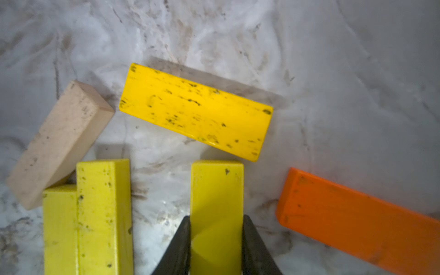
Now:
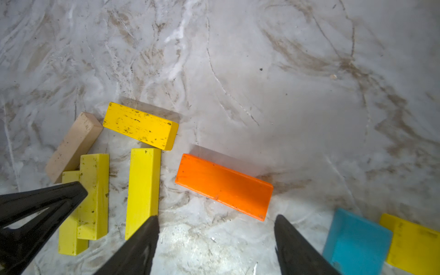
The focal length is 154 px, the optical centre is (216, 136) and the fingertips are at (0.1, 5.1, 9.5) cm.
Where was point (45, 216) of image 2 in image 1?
out of view
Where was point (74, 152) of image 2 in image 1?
[63, 156]
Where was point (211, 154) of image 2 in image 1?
[336, 170]
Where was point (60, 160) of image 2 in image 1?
[35, 170]
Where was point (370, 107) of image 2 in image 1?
out of view
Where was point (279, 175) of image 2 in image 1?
out of view
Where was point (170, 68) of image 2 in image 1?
[249, 4]
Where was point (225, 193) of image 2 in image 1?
[394, 252]
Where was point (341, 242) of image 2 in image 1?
out of view
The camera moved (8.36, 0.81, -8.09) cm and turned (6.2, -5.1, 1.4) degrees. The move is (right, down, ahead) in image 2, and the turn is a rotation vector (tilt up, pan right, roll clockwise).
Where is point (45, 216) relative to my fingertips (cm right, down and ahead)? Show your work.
In image 1: out of view, so can't triangulate
Depth ≈ 15.0 cm
Right of the camera ≈ -16.7 cm
Down from the camera ≈ 7.3 cm
From the fingertips = (right, down, depth) − fingertips = (-16.7, 7.3, 15.0) − (0.1, 5.1, 9.5) = (-16.8, 2.2, 5.5) cm
Between the fingers? no
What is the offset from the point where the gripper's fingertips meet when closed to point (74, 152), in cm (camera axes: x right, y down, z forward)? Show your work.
In image 1: (63, 156)
Lens distortion: small
Without the rotation = (63, 156) rotated by (-6.2, 5.1, -1.4) degrees = (86, 174)
Disparity in y = 174 − 152 = 22 px
Pixels from centre = 174 − 136 = 38 px
Depth = (focal length × move down − pixels from centre × move ahead) ÷ disparity = (154 × 0.81 − 38 × (-8.09)) ÷ 22 = (124.74 − (-307.42)) ÷ 22 = 432.16 ÷ 22 = 19.6 cm
Right of the camera ≈ -18.1 cm
Down from the camera ≈ 1.8 cm
From the fingertips = (right, down, depth) − fingertips = (-18.1, 1.8, 19.6) − (0.1, 5.1, 9.5) = (-18.2, -3.3, 10.1) cm
Between the fingers? no
